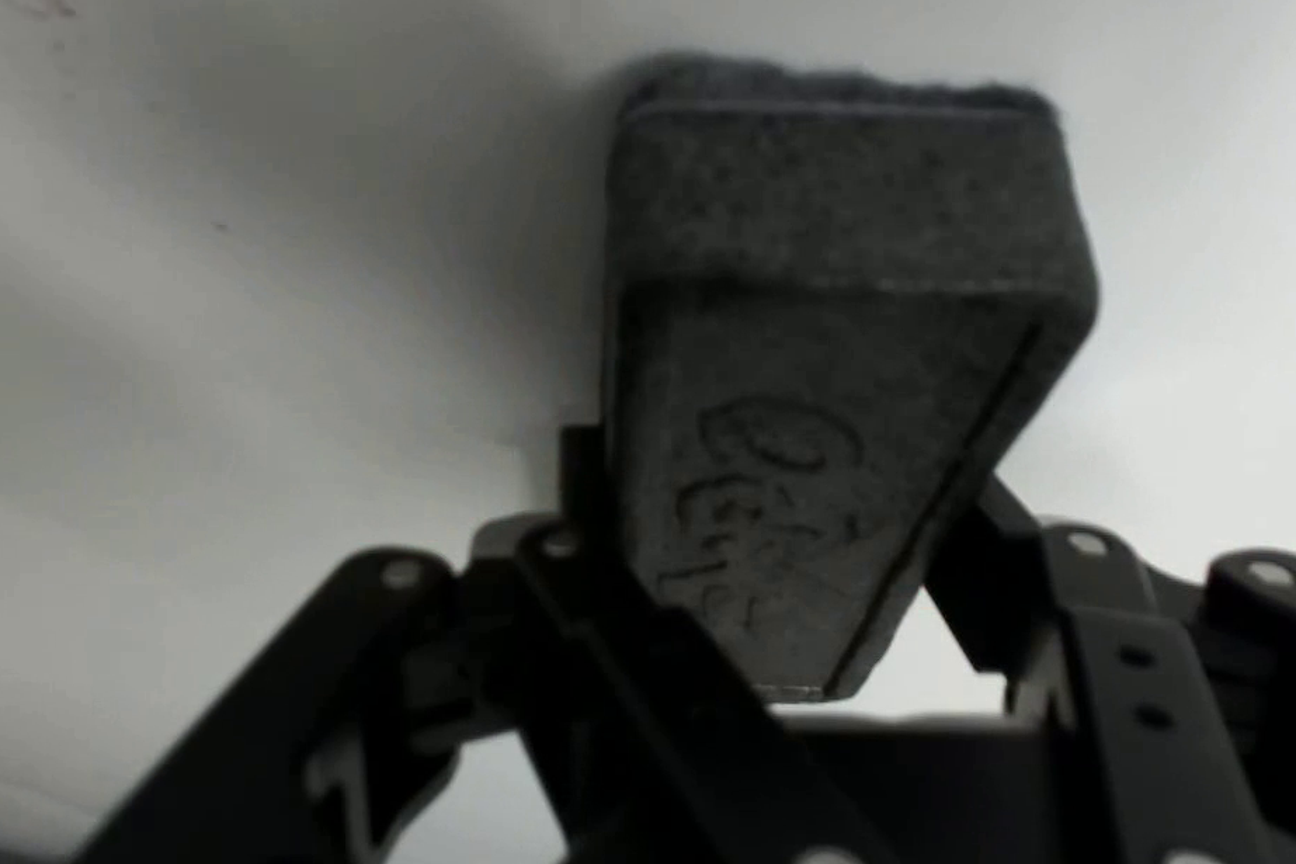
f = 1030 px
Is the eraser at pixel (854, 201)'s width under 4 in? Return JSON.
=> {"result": true}
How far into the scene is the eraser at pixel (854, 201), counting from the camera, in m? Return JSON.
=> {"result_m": 0.102}
